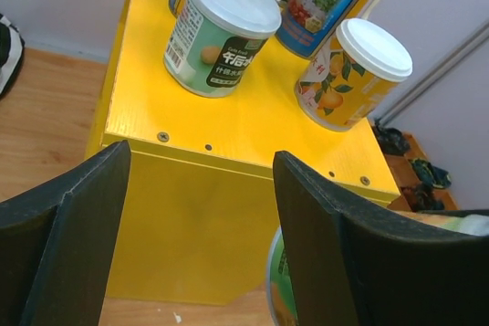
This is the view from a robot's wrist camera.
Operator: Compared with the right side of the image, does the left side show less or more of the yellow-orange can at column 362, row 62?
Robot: less
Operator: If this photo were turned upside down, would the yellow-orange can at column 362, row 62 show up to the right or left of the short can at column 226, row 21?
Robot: left
